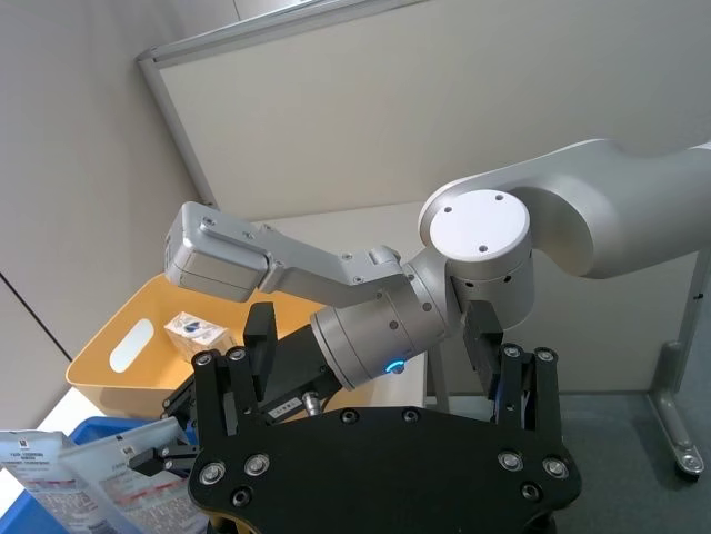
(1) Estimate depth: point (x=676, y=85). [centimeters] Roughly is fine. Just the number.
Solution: 65
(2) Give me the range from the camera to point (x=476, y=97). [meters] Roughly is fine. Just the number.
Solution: 0.70
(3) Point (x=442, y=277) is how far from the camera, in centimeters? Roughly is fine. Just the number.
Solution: 25
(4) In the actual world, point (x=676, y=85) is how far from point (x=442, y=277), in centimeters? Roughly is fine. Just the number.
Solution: 65
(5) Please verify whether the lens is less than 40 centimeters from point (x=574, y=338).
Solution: No.
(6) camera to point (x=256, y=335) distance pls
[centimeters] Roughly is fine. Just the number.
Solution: 16
